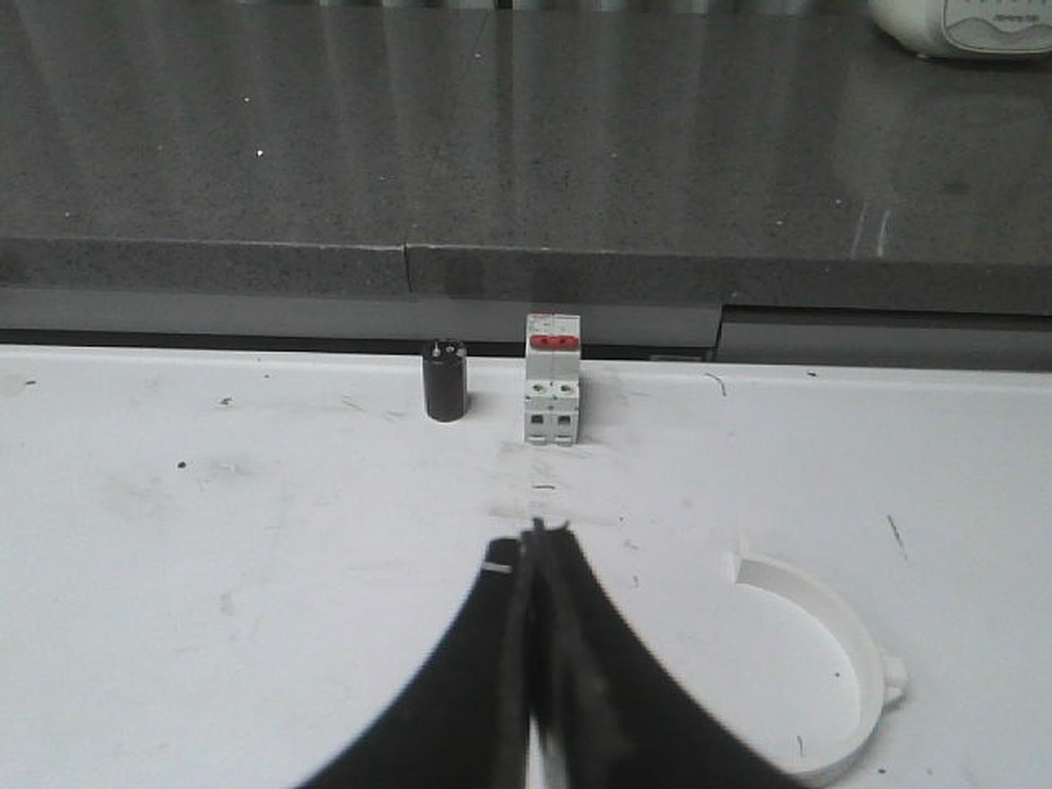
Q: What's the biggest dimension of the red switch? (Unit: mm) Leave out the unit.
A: 85
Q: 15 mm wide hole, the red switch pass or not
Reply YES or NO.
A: NO
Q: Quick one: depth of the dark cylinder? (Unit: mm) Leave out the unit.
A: 540
